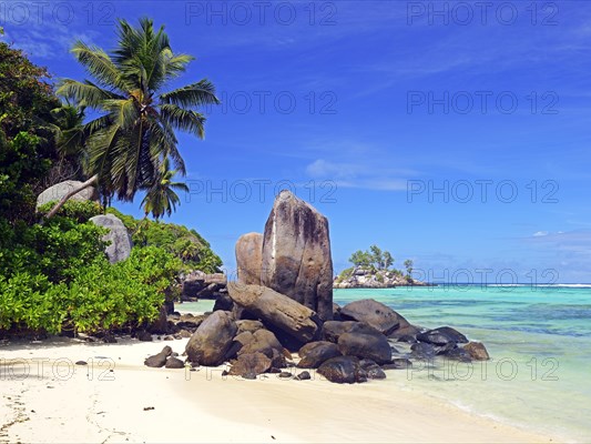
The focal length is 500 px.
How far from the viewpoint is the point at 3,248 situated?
12.6 meters

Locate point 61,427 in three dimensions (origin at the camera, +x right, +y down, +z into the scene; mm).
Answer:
(-2902, 2551, 6174)

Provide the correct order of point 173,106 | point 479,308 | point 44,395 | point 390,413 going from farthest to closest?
point 479,308 → point 173,106 → point 390,413 → point 44,395

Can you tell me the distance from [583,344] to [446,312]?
15.7 metres

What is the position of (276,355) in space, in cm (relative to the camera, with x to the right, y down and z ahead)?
(-47, 333, 1244)

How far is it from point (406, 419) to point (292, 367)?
4.54 meters

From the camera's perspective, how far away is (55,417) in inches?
256

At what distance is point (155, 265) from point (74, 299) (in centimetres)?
392

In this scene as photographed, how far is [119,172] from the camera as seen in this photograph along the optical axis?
22.0 metres

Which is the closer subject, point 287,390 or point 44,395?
point 44,395

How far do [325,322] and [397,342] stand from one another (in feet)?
12.8

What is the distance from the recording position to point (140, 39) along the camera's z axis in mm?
22804

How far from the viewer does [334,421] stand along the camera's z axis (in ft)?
25.8

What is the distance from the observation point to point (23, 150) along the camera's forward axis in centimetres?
1308

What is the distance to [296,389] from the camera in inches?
398

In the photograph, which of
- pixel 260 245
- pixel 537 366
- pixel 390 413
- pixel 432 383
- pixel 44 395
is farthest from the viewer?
pixel 260 245

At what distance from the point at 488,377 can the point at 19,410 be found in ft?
35.2

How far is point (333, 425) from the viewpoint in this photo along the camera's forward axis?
7596mm

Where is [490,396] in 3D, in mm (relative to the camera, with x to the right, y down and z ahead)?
(4271, 3823, 10928)

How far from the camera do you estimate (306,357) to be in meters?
12.7

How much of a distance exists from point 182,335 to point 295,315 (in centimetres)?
387

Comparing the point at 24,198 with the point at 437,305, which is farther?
the point at 437,305

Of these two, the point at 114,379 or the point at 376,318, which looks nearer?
the point at 114,379
